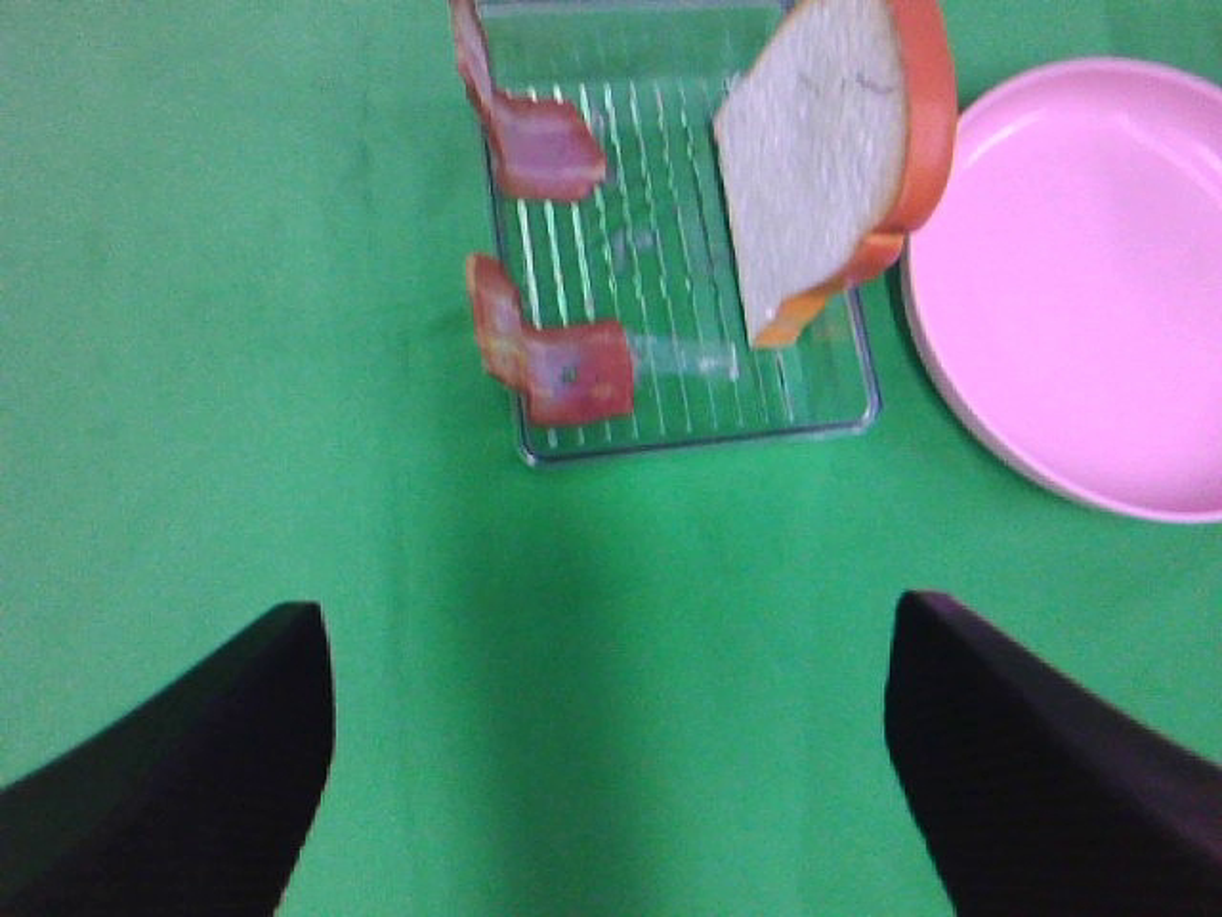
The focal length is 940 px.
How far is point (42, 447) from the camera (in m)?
0.35
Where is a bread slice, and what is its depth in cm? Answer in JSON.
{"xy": [833, 132], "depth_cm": 32.7}
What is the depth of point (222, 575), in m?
0.35
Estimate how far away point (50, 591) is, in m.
0.34
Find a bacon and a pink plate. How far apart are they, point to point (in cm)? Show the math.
Bacon: pixel (548, 157), depth ≈ 41.0 cm
Pink plate: pixel (1062, 268), depth ≈ 43.1 cm
Offset in the image plane ≈ 23.6 cm
Depth offset = 43.1 − 41.0 = 2.1 cm
Straight-line distance = √(offset in the image plane² + depth offset²) = √(23.6² + 2.1²) = 23.7 cm
